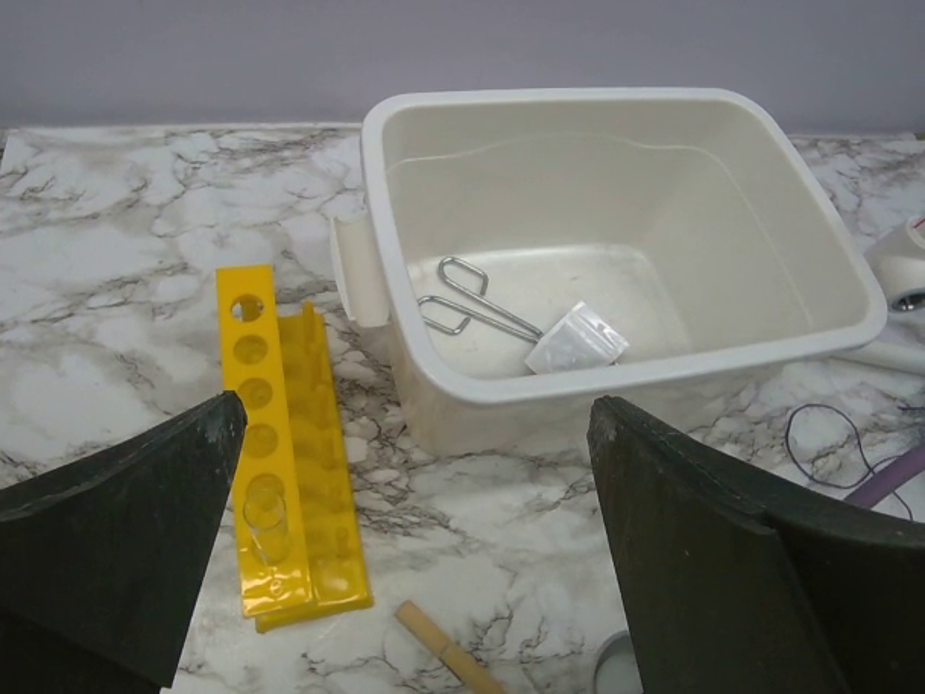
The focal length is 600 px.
<question>If x were measured rightward from the left edge, which of the yellow holed tube rack at x=298, y=541 and the image centre would have the higher x, the centre or the object? Format: JSON</question>
<answer>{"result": "the centre"}</answer>
<question>To reach the yellow holed tube rack at x=298, y=541 from the image centre, should the gripper move away from or towards the image's left edge? Format: JSON</question>
<answer>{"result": "towards"}</answer>
